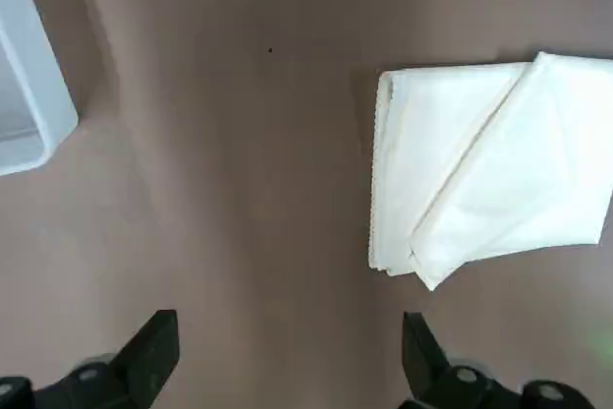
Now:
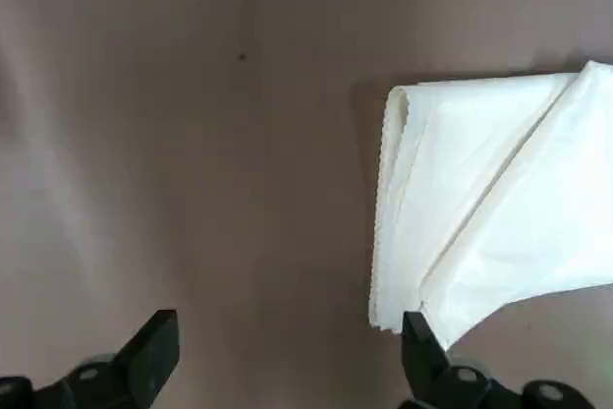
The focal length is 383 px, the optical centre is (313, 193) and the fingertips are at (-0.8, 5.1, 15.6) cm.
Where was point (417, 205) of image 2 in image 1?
[405, 167]
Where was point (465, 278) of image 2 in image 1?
[446, 228]
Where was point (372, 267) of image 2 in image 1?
[371, 219]
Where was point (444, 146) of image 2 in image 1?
[424, 120]
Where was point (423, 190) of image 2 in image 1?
[409, 155]
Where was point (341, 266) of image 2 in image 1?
[345, 217]
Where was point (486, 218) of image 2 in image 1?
[463, 180]
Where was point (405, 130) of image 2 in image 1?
[390, 106]
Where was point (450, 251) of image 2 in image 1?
[433, 208]
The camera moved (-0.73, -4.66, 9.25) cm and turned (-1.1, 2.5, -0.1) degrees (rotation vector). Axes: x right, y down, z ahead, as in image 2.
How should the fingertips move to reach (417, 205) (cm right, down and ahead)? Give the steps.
Match in image 1: (405, 167)
Lens distortion: small
Without the rotation = (405, 167) rotated by (1.1, -2.5, 0.1) degrees = (388, 160)
Parallax in y = 160 - 205 = -45 px
Pixels from centre = 160 - 193 = -33 px
Depth = (focal length × move down - pixels from centre × move ahead) / parallax = (383 × (-4.66) - (-33) × 9.25) / (-45) = (-1784.78 - (-305.25)) / (-45) = -1479.53 / (-45) = 32.9 cm
Right of the camera = (x - centre x) × depth / focal length = (417 - 313) × 32.9 / 383 = 8.9 cm
Down from the camera = (y - centre y) × depth / focal length = (205 - 193) × 32.9 / 383 = 1.0 cm
Offset = (right, down, depth) - fingertips = (8.9, 1.0, 32.9) - (-0.8, 5.1, 15.6) = (9.7, -4.1, 17.3) cm
Between the fingers? no
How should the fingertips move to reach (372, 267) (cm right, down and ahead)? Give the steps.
Match in image 1: (371, 219)
Lens distortion: small
Without the rotation = (371, 219) rotated by (1.1, -2.5, 0.1) degrees = (354, 212)
Parallax in y = 212 - 267 = -55 px
Pixels from centre = 212 - 193 = 19 px
Depth = (focal length × move down - pixels from centre × move ahead) / parallax = (383 × (-4.66) - 19 × 9.25) / (-55) = (-1784.78 - 175.75) / (-55) = -1960.53 / (-55) = 35.6 cm
Right of the camera ≈ 5.6 cm
Down from the camera ≈ 7.0 cm
Offset = (right, down, depth) - fingertips = (5.6, 7.0, 35.6) - (-0.8, 5.1, 15.6) = (6.4, 1.9, 20.0) cm
Between the fingers? no
